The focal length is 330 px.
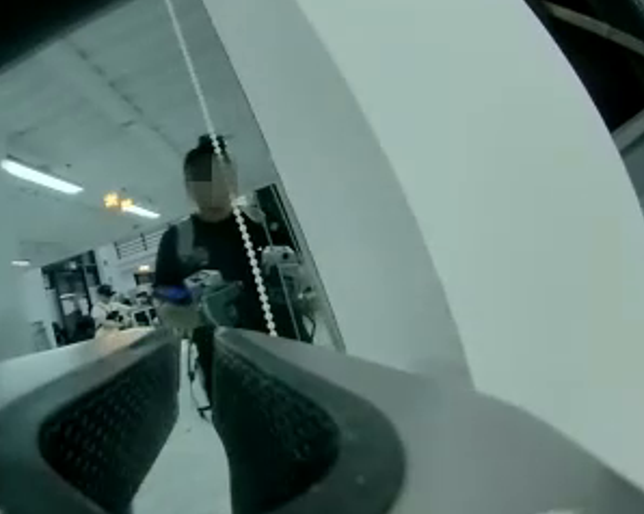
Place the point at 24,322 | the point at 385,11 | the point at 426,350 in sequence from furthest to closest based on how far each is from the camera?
the point at 24,322, the point at 426,350, the point at 385,11

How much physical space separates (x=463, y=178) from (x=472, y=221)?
0.01 meters

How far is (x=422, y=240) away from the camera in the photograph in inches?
4.49

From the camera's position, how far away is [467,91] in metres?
0.11

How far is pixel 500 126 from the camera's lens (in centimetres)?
10.9

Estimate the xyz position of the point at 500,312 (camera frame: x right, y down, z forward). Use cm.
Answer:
(5.9, 1.9, 11.2)

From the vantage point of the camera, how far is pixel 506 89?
4.30 inches

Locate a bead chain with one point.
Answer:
[258,275]

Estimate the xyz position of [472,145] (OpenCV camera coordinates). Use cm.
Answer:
(5.3, -3.5, 10.9)

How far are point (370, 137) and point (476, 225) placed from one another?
0.05m

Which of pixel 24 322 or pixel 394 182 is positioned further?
pixel 24 322

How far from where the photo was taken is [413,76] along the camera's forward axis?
0.11 meters

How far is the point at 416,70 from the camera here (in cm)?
10.8

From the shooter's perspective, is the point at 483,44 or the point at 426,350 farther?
the point at 426,350

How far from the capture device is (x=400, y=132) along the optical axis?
0.11 metres

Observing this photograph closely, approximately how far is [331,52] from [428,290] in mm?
93

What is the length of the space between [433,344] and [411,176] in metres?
0.07

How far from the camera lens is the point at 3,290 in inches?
21.93
